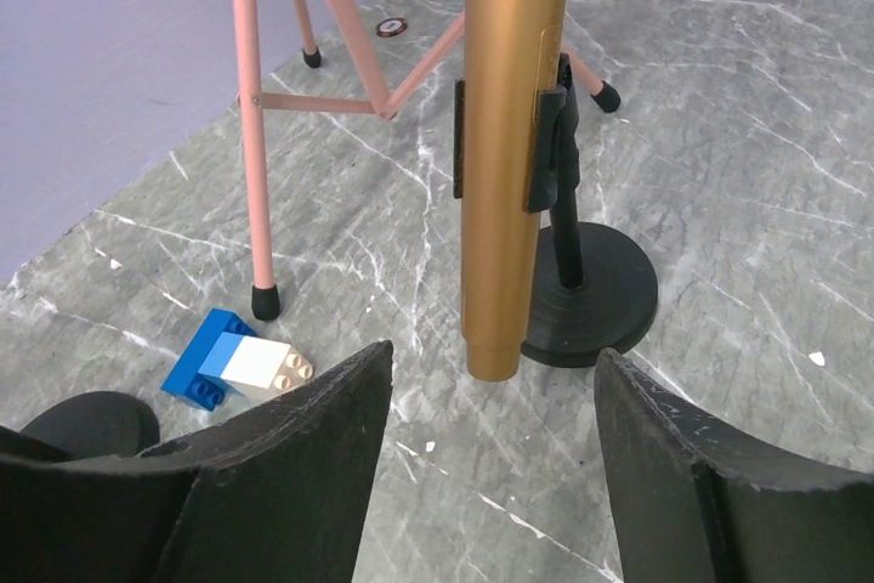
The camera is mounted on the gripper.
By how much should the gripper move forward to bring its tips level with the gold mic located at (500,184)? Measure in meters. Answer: 0.073 m forward.
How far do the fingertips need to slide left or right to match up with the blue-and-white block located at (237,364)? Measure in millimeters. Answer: Just about 176 mm left.
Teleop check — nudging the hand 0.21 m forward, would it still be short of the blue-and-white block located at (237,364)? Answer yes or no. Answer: no
